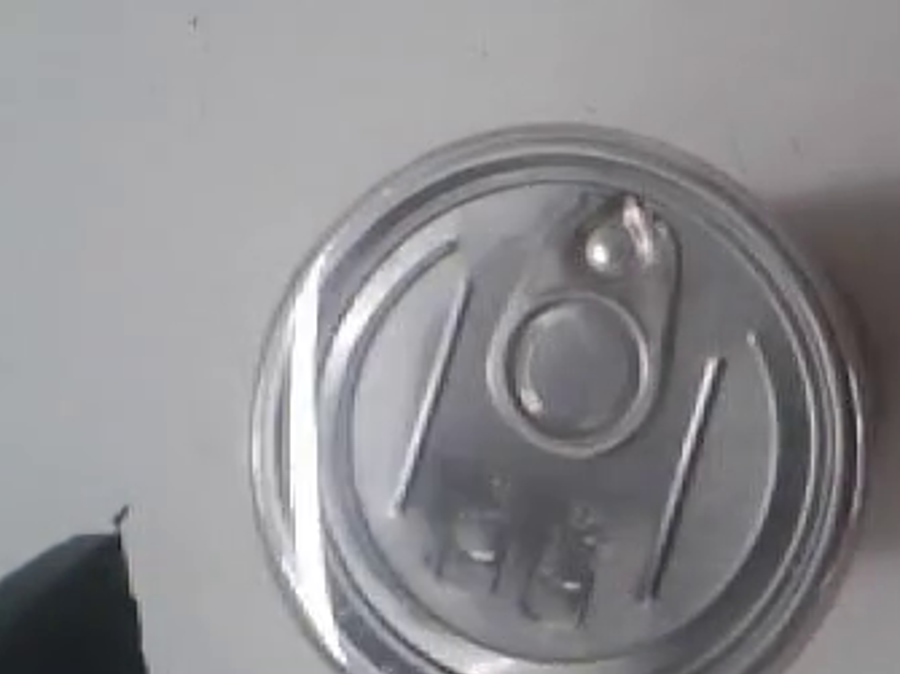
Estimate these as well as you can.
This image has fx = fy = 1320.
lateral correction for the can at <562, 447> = left
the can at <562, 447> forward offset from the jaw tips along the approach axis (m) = 0.039
